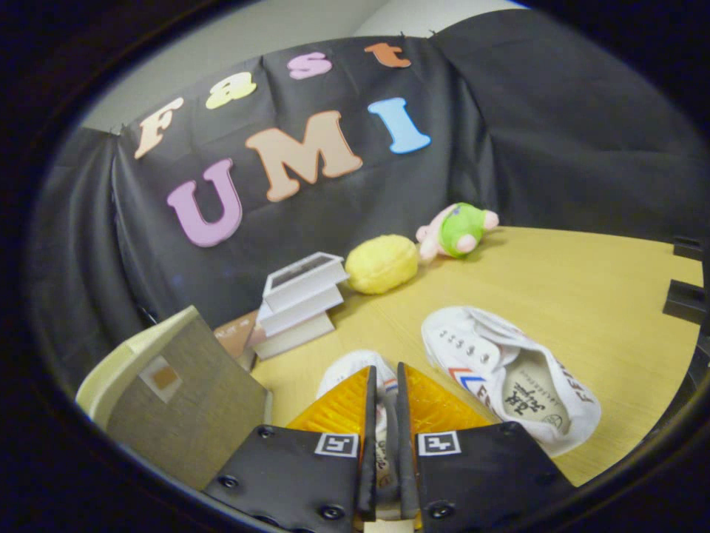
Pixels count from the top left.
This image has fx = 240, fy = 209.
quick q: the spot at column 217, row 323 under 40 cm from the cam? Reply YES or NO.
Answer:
NO
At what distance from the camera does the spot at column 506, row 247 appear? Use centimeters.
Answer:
42.7 cm
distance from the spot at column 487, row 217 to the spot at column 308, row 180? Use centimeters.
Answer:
61.9 cm
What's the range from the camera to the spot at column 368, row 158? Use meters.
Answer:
0.837 m
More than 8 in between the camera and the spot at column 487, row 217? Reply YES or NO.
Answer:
YES
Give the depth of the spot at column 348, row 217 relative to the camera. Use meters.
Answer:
0.869 m
